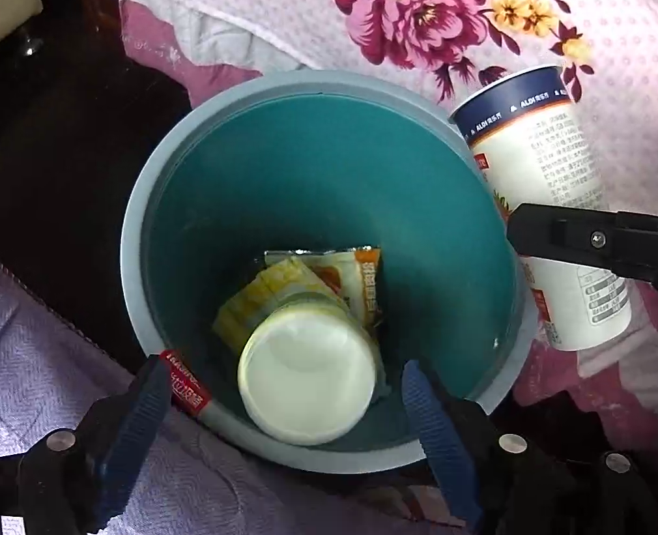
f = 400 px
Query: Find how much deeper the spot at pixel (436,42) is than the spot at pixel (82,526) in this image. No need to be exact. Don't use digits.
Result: twenty-one centimetres
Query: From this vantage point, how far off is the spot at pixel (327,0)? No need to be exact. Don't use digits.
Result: twenty-seven centimetres
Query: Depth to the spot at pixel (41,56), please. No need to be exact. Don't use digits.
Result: seventy-four centimetres
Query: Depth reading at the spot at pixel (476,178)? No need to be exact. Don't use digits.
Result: twenty-five centimetres
